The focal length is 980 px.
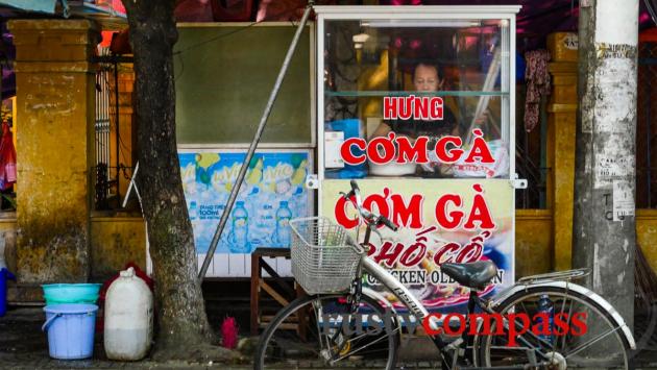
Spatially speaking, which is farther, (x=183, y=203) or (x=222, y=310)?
(x=222, y=310)

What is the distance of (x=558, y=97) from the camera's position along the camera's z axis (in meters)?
9.86

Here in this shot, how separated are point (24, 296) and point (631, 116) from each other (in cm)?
613

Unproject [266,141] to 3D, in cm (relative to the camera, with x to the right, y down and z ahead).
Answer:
(-61, -43, 968)

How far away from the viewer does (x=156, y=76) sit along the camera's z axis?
7652 millimetres

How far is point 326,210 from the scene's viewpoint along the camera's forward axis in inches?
311

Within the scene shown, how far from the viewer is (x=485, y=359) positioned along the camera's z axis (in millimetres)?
6242

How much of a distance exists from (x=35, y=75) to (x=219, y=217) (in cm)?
236

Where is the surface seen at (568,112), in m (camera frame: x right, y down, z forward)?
(2.42, -0.73, 9.84)

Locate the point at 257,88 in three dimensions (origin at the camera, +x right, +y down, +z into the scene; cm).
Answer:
(-71, -96, 972)

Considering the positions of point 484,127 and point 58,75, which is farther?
point 58,75

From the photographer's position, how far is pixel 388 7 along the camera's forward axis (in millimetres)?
7875

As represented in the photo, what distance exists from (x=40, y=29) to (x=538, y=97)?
16.7 ft

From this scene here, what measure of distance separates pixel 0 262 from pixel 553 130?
5.79m

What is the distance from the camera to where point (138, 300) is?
7.62 meters

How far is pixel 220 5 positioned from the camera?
984 centimetres

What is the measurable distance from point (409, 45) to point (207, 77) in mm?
2525

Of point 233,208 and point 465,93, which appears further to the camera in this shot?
point 233,208

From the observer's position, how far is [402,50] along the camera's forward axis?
8000 millimetres

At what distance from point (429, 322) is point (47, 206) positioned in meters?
5.06

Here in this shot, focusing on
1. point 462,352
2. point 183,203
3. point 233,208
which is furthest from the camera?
point 233,208

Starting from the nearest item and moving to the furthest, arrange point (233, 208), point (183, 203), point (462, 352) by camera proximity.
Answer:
point (462, 352)
point (183, 203)
point (233, 208)

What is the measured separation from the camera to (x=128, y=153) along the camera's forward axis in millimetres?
11289
